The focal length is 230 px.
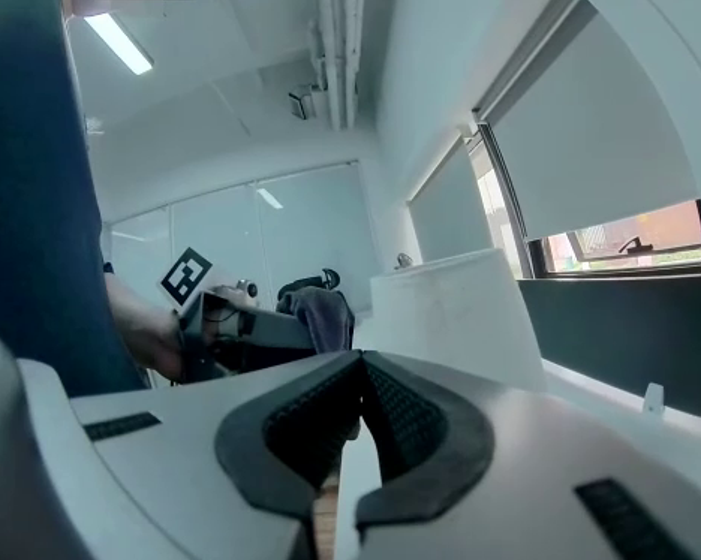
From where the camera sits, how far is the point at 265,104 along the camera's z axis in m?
2.277

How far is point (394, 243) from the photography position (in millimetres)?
2393

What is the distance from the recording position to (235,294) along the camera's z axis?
0.242 m

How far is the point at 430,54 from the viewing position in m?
0.732

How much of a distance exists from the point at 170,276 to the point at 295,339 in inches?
6.29

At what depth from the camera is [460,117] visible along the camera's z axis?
85.3 centimetres

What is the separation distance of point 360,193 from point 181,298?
2411 mm

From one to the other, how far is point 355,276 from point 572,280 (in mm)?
2095

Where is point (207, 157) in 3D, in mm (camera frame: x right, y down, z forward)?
(-1836, -1461, 2351)

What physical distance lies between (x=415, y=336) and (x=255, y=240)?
8.465 feet

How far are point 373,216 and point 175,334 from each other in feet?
7.691

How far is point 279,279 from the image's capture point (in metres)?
2.444

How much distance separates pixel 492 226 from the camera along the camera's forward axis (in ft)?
3.125

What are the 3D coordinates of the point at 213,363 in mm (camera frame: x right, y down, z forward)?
(-138, 87, 212)

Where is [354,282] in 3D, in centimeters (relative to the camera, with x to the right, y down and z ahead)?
(3.9, 2.6, 244.6)

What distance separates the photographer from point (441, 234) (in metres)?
1.599

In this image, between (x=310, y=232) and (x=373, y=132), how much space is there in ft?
4.679

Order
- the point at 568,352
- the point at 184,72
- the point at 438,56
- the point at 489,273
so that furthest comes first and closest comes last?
the point at 184,72 → the point at 438,56 → the point at 568,352 → the point at 489,273

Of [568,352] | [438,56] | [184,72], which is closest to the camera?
[568,352]

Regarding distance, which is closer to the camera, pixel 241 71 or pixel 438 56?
pixel 438 56

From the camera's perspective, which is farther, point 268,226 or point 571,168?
point 268,226

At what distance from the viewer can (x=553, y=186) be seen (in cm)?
56.7

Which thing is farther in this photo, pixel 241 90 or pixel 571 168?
pixel 241 90
